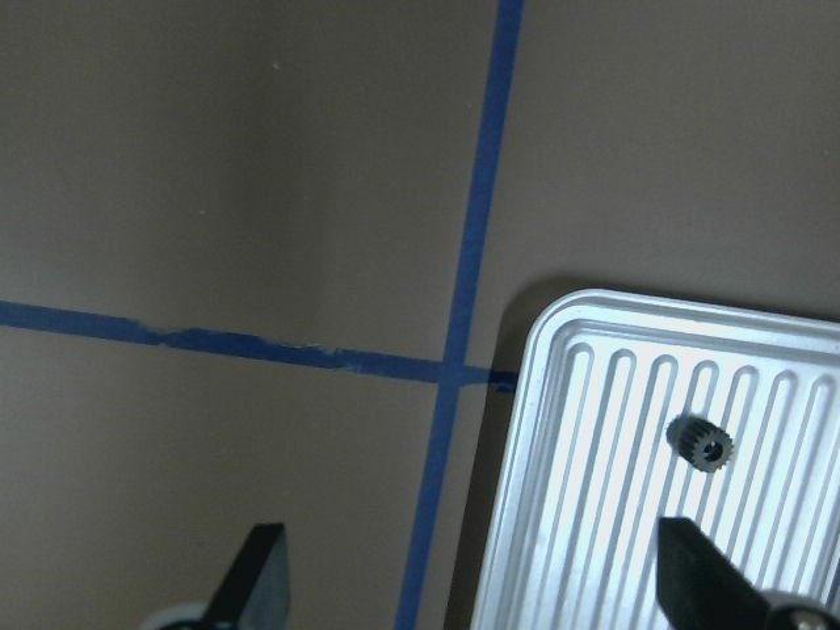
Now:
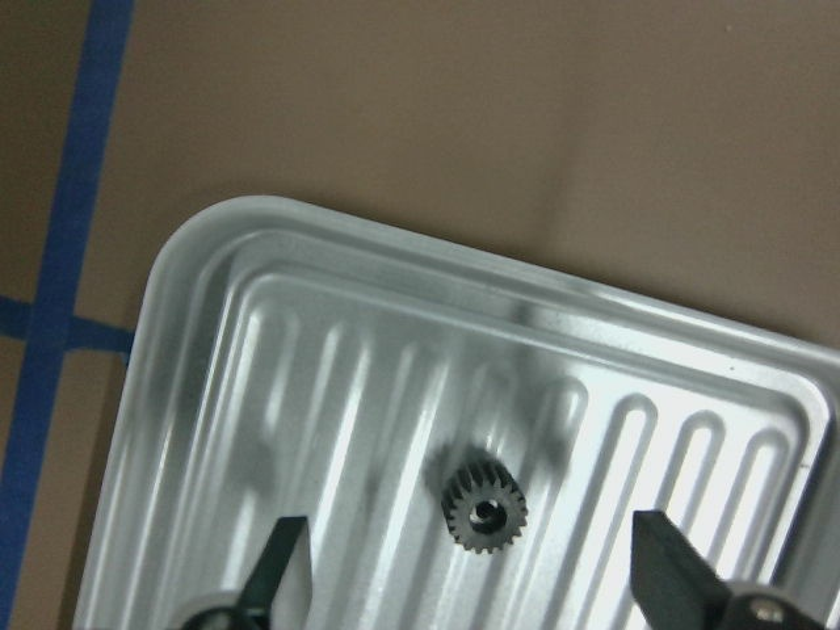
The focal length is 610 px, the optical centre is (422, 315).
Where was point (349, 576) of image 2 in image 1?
[626, 497]
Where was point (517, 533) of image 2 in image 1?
[728, 458]
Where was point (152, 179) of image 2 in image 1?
[508, 281]
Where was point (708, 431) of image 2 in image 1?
[826, 385]
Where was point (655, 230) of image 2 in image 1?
[792, 273]
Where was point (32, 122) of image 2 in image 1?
[438, 257]
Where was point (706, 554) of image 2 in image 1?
[828, 458]
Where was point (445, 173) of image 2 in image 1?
[673, 256]
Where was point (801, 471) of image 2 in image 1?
out of view
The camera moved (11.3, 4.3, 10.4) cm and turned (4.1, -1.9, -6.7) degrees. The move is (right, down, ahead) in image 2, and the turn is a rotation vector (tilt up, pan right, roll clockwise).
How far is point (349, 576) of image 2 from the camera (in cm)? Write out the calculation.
In image 1: (626, 497)
Lens distortion: small
Corrected for the turn = (626, 497) rotated by (-4.1, 1.9, 6.7) degrees = (628, 573)
Disparity in x = 628 − 349 = 279 px
Pixels from centre = 628 − 422 = 206 px
Depth = (focal length × move right − pixels from centre × move ahead) ÷ disparity = (610 × 11.3 − 206 × 10.4) ÷ 279 = (6893 − 2142.4) ÷ 279 = 4750.6 ÷ 279 = 17.0 cm
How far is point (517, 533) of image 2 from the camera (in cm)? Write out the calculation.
In image 1: (728, 458)
Lens distortion: small
Corrected for the turn = (728, 458) rotated by (-4.1, 1.9, 6.7) degrees = (739, 545)
Disparity in x = 739 − 517 = 222 px
Pixels from centre = 739 − 422 = 317 px
Depth = (focal length × move right − pixels from centre × move ahead) ÷ disparity = (610 × 11.3 − 317 × 10.4) ÷ 222 = (6893 − 3296.8) ÷ 222 = 3596.2 ÷ 222 = 16.2 cm
